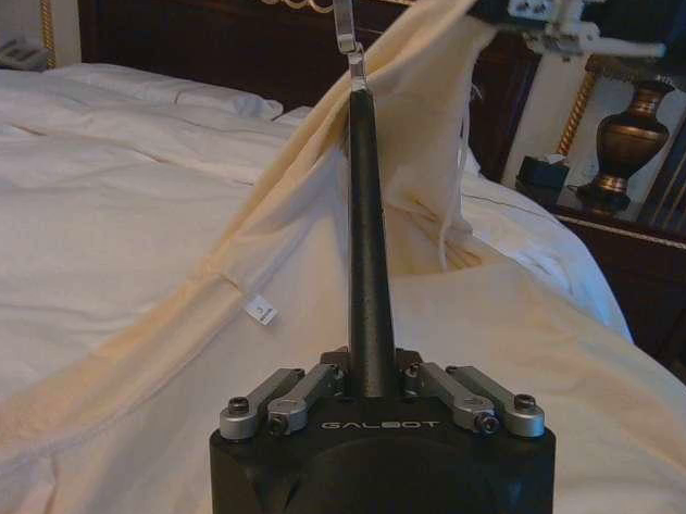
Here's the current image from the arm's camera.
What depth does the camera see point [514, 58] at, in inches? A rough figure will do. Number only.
63

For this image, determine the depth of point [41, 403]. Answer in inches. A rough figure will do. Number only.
11

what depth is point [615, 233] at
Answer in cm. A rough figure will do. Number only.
126

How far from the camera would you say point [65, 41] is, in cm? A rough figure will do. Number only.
198

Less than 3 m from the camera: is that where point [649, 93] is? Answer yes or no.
yes

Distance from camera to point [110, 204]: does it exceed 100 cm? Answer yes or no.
no

